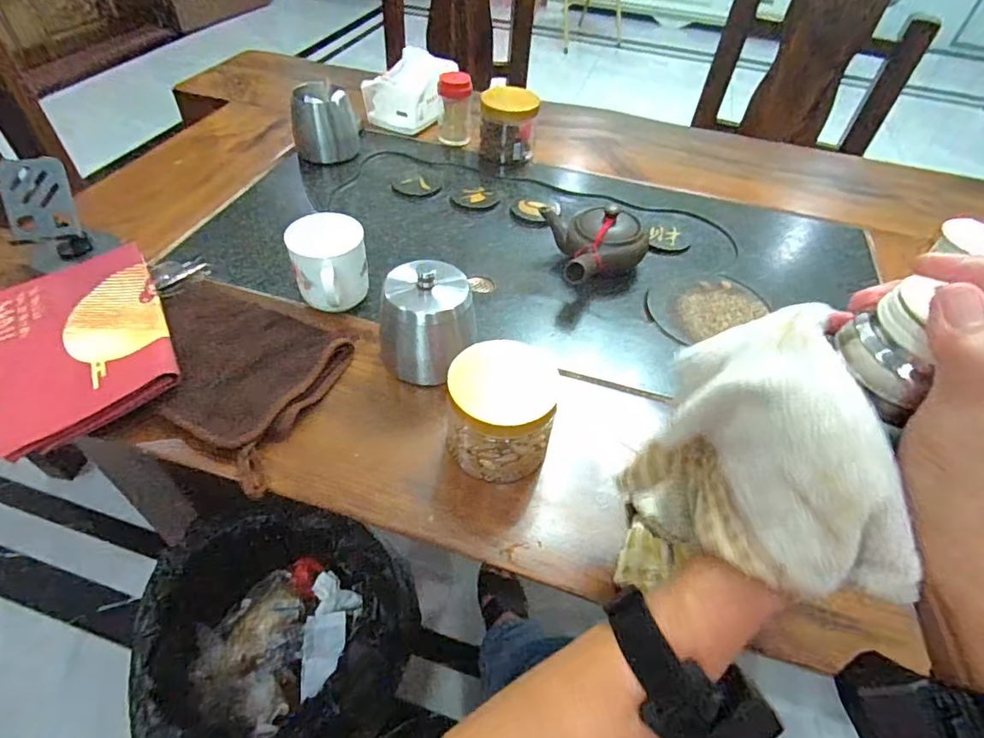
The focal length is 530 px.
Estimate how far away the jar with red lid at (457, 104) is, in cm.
80.7
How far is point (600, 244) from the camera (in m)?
0.596
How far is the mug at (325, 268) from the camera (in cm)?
53.3
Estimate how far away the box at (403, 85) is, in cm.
82.7
